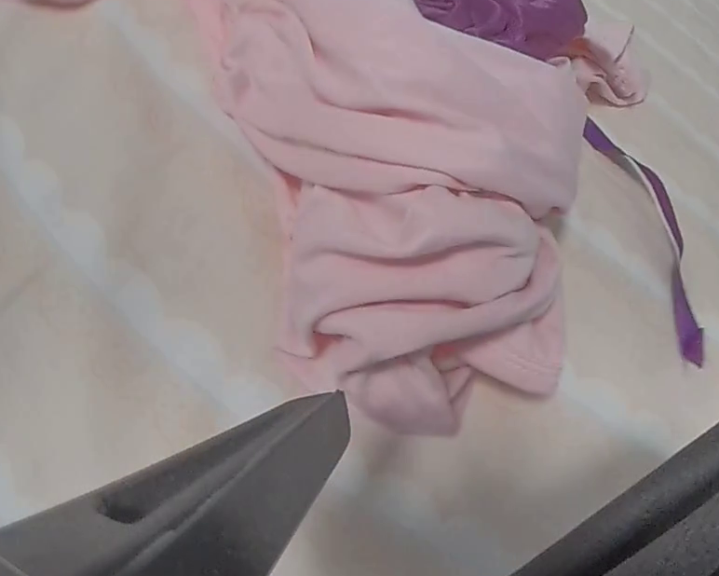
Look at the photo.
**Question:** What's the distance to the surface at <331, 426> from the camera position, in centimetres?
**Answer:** It's roughly 10.5 cm from the lens.

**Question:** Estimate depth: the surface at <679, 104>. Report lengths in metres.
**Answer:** Approximately 0.290 m.

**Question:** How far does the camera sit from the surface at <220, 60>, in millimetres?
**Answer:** It's roughly 216 mm from the lens.

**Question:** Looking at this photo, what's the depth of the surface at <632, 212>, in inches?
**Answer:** Around 9.4 in.

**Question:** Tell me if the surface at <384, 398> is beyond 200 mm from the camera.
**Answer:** No.

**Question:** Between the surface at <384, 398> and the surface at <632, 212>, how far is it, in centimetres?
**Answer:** Estimated: 17.8 cm.

